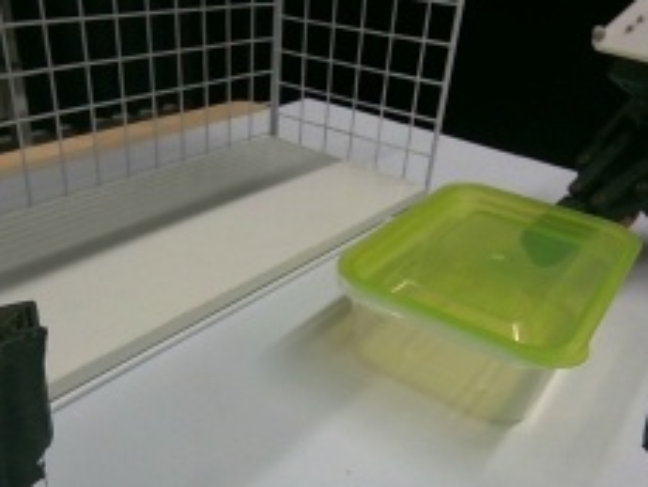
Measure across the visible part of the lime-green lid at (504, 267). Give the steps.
True size ≈ 11.2 cm
Opposite edges: (388, 222), (606, 307)
Size in the image = √((606 − 388)² + (307 − 222)²) = 234 px
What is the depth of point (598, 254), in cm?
32.0
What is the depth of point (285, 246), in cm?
36.4
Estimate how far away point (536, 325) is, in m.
0.29
